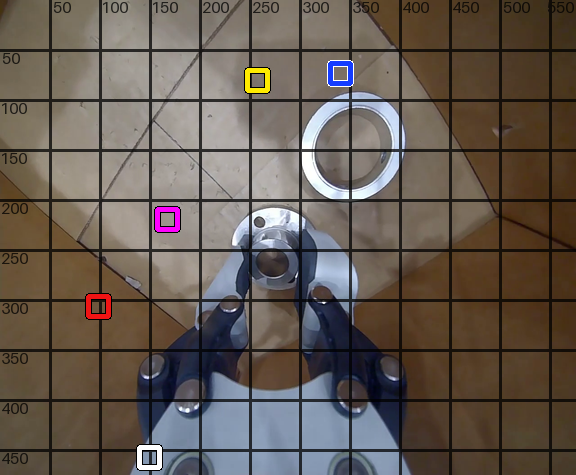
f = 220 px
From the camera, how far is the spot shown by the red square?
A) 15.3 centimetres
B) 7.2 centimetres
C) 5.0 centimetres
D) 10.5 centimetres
A
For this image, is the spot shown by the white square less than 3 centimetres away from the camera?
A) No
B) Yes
A
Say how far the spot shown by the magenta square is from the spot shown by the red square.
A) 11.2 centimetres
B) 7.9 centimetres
B
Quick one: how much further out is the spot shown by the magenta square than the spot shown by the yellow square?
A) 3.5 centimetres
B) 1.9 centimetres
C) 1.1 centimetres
A
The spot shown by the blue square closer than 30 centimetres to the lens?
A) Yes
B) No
A
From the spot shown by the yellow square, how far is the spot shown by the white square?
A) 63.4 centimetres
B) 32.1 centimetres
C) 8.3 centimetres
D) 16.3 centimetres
D
